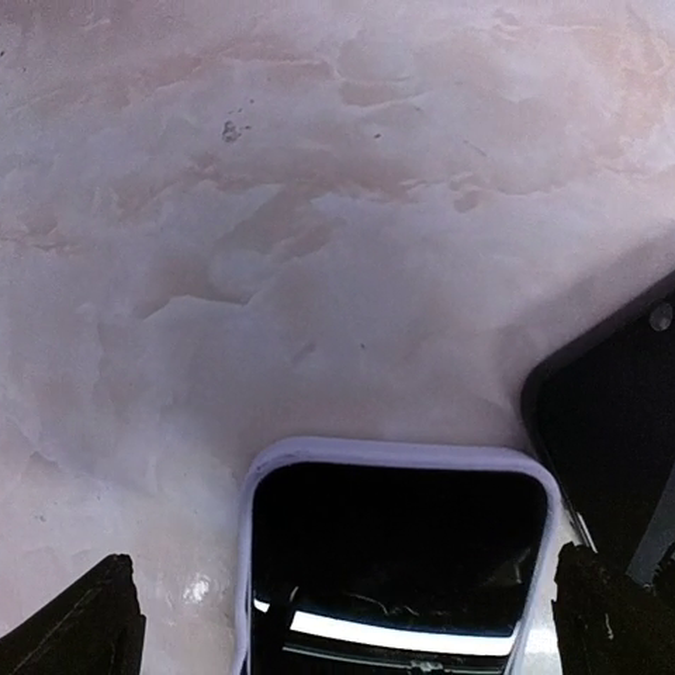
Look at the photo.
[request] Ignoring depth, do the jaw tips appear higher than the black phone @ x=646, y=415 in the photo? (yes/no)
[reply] No.
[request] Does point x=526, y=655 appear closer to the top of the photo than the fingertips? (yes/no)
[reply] No.
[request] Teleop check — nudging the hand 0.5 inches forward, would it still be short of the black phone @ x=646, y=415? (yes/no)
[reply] Yes.
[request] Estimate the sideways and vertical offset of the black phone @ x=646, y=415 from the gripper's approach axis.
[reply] It's 0.075 metres to the right and 0.023 metres up in the gripper's frame.
